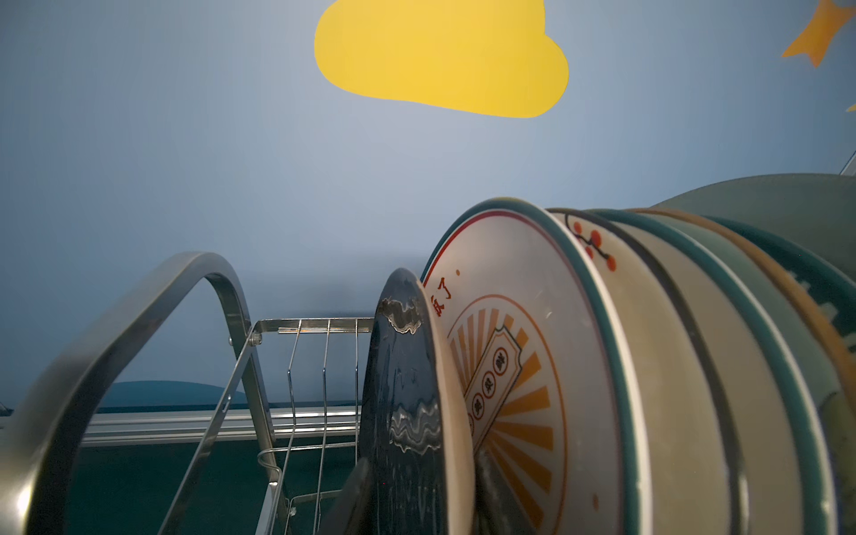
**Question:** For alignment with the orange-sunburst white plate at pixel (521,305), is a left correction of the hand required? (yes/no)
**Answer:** no

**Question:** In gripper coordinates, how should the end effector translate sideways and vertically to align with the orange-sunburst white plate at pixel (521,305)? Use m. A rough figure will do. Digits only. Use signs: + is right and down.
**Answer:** (0.04, -0.03)

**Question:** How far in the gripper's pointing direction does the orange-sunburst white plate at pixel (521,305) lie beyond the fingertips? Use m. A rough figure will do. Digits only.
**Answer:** 0.04

